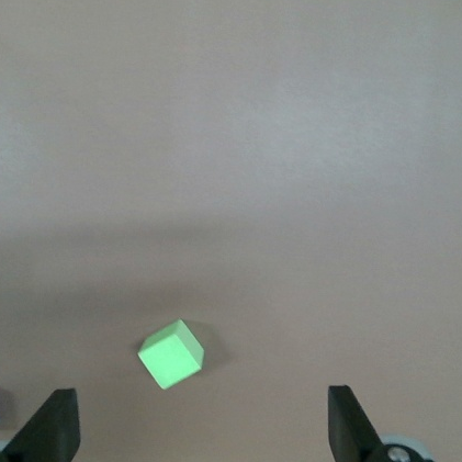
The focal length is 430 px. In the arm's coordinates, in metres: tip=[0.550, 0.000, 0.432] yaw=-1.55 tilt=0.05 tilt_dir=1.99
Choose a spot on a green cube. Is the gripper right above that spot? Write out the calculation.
Green cube: pixel (170, 353)
Spot straight below the gripper: (237, 238)
Gap right in the picture: about -0.087 m
Gap up in the picture: about -0.144 m
Picture right, in the arm's axes = (cos(yaw), sin(yaw)) = (cos(-1.55), sin(-1.55)) = (0.021, -1.000)
Picture up, in the arm's axes = (-sin(yaw), cos(yaw)) = (1.000, 0.021)
Move = gap right * picture right + gap up * picture up = -0.087 * (0.021, -1.000) + (-0.144) * (1.000, 0.021) = (-0.146, 0.084) m
New position = tip + move = (0.550, 0.000) + (-0.146, 0.084) = (0.404, 0.084) m
Distance to move = sqrt((-0.146)^2 + 0.084^2) = 0.168 m
Lined up (within 0.02 m)? 0.168 >= 0.02, so no
